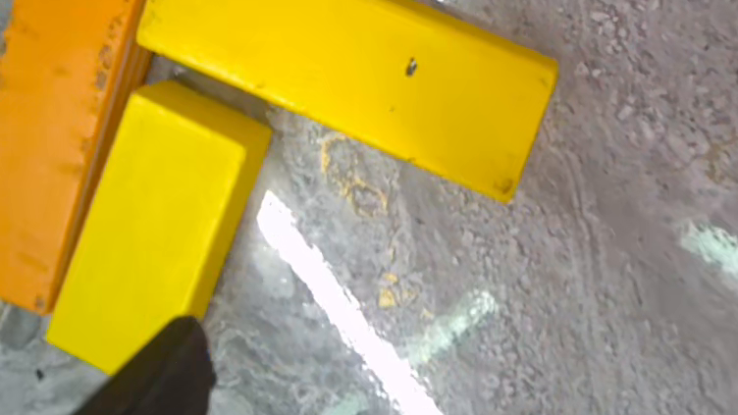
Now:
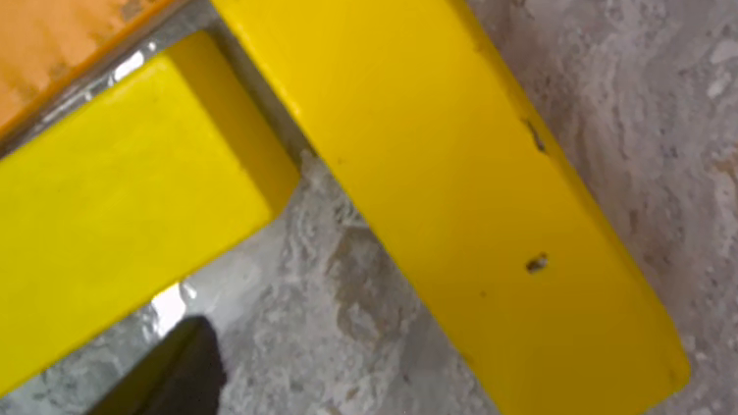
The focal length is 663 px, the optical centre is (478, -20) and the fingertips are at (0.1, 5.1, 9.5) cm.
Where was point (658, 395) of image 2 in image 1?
[545, 101]
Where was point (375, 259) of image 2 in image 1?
[350, 153]
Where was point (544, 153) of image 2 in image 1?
out of view
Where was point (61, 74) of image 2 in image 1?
[86, 146]
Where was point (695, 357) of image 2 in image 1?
[591, 74]
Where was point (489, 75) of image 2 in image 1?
out of view
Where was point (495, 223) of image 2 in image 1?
[368, 58]
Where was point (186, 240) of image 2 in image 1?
[210, 198]
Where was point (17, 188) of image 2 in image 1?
[101, 233]
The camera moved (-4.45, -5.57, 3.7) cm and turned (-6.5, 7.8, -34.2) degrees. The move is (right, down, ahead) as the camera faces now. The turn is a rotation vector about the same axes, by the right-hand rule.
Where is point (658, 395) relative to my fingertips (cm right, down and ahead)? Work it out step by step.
Same point in image 1: (545, 101)
Lens distortion: small
Corrected for the turn = (545, 101) rotated by (6.5, -7.8, 34.2) degrees = (402, 19)
Shift in y = 19 - 395 = -376 px
Pixels from centre = 19 - (-20) = 39 px
Depth = (focal length * move down - pixels from centre * move ahead) / shift = (663 * (-5.57) - 39 * 3.7) / (-376) = (-3692.91 - 144.3) / (-376) = -3837.21 / (-376) = 10.2 cm
Right of the camera ≈ 2.8 cm
Down from the camera ≈ 6.0 cm
Offset = (right, down, depth) - fingertips = (2.8, 6.0, 10.2) - (0.1, 5.1, 9.5) = (2.7, 0.9, 0.7) cm
Between the fingers? maybe
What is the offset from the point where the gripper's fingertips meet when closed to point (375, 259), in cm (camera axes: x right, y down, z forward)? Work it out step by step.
Same point in image 1: (350, 153)
Lens distortion: small
Corrected for the turn = (350, 153) rotated by (6.5, -7.8, 34.2) degrees = (205, -46)
Shift in y = -46 - 259 = -305 px
Pixels from centre = -46 - (-20) = -26 px
Depth = (focal length * move down - pixels from centre * move ahead) / shift = (663 * (-5.57) - (-26) * 3.7) / (-305) = (-3692.91 - (-96.2)) / (-305) = -3596.71 / (-305) = 11.8 cm
Right of the camera ≈ -1.8 cm
Down from the camera ≈ 4.6 cm
Offset = (right, down, depth) - fingertips = (-1.8, 4.6, 11.8) - (0.1, 5.1, 9.5) = (-1.9, -0.5, 2.3) cm
Between the fingers? no
